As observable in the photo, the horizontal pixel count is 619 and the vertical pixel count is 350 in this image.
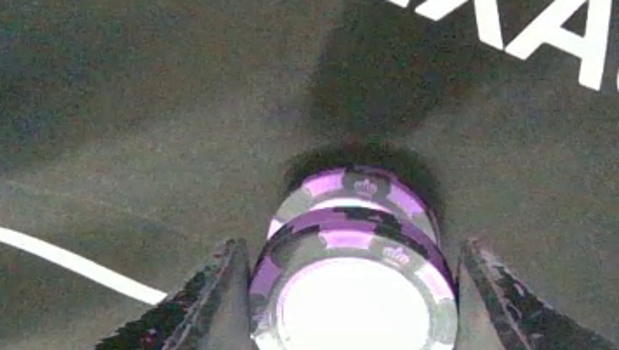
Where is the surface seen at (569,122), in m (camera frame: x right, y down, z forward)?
(0.056, -0.011, 0.159)

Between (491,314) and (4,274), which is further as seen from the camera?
(4,274)

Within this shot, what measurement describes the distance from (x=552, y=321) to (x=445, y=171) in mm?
73

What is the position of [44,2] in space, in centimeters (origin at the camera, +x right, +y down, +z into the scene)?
(-5.8, -3.8, 16.7)

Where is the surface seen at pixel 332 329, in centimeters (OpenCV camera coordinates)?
(0.5, 2.8, 13.8)

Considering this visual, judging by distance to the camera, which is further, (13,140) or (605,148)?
(13,140)

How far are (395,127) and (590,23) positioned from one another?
46 millimetres

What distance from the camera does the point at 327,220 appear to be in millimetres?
140

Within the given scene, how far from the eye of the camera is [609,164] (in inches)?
6.35

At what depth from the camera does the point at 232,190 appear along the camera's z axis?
0.179m

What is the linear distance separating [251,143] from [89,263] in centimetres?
5.6

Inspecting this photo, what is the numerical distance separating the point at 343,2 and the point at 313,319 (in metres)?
0.065

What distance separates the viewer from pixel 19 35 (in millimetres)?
171

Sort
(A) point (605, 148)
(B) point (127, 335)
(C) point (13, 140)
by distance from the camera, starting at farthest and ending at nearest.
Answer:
(C) point (13, 140), (A) point (605, 148), (B) point (127, 335)

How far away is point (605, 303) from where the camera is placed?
176 mm

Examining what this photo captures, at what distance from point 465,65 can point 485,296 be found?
0.063 meters

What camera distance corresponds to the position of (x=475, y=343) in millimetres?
91

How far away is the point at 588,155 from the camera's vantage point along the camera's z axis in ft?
0.529

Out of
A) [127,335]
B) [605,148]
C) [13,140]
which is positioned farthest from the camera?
[13,140]

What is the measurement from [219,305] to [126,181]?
8.1 centimetres

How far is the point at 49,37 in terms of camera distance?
17.0 centimetres

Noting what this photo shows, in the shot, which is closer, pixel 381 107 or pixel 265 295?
pixel 265 295

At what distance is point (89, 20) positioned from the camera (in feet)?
0.547
